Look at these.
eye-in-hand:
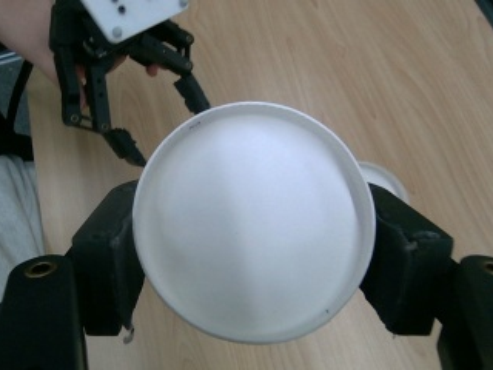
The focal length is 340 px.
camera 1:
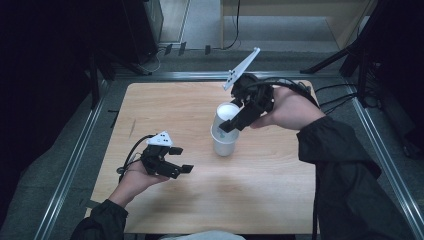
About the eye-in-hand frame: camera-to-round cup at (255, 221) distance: 7.8 centimeters.
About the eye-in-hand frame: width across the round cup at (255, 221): 5.4 centimeters.
